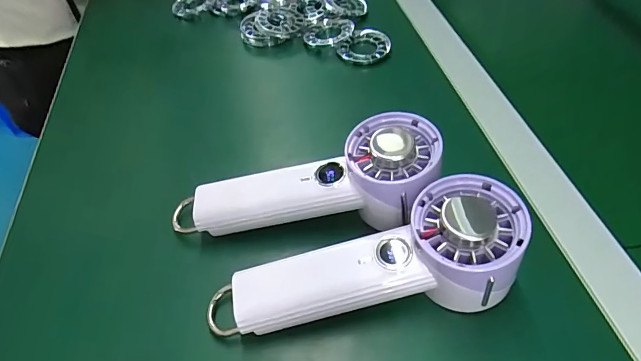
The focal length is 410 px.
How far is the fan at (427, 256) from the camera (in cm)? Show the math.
Opposite edges: (217, 290), (523, 258)
Physical size ≈ 19.1 cm
Apparent size = √((523 - 217)² + (290 - 258)²) = 308 px
Distance from the camera = focal length × physical size / apparent size = 410 × 19.1 / 308 = 25.4 cm
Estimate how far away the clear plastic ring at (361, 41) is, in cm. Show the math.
Opposite edges: (335, 51), (391, 42)
Physical size ≈ 6.2 cm
Apparent size = √((391 - 335)² + (51 - 42)²) = 57 px
Distance from the camera = focal length × physical size / apparent size = 410 × 6.2 / 57 = 44.6 cm
